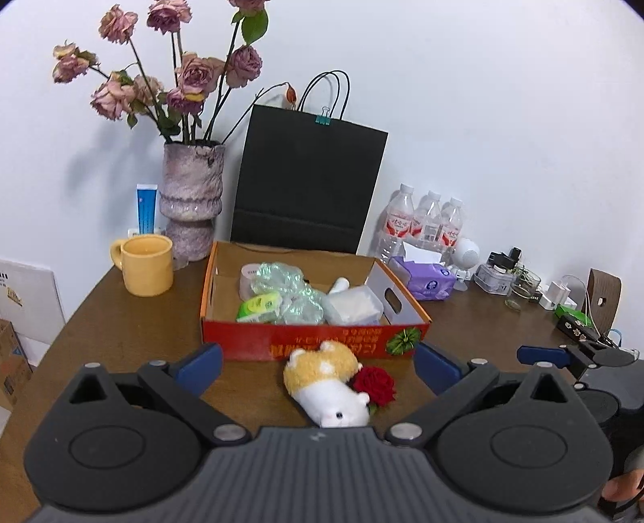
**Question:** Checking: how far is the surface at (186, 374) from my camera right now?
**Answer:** 10.0 centimetres

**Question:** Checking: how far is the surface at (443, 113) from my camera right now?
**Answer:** 63.0 centimetres

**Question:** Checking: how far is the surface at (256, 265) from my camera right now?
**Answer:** 52.3 centimetres

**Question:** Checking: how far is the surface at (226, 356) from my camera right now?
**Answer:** 37.1 centimetres

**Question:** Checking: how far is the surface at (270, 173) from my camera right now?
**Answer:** 53.3 centimetres

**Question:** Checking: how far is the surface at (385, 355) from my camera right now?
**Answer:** 44.3 centimetres

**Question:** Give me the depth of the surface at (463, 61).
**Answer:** 57.1 centimetres

